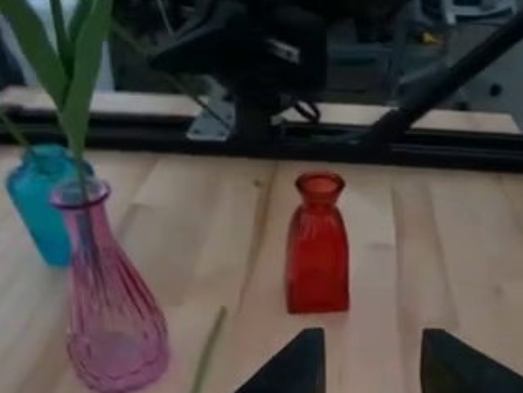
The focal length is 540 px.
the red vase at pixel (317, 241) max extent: 11.4 cm
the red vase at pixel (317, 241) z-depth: 41.4 cm
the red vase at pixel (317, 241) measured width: 4.7 cm
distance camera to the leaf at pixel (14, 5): 20.9 cm
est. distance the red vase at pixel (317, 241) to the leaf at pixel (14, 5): 25.0 cm
